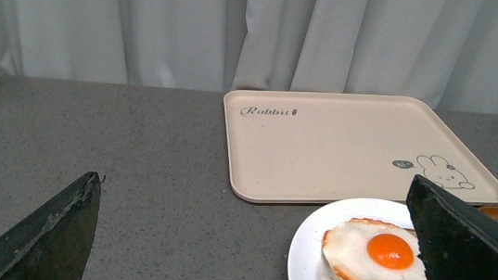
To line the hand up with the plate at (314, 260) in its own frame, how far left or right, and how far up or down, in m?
The gripper should go 0.090 m to the right and 0.248 m down.

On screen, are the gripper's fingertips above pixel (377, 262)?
Yes.

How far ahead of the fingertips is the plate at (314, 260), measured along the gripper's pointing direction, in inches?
6.8 in from the fingertips.

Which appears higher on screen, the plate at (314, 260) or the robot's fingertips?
In the picture, the robot's fingertips appear higher than the plate at (314, 260).

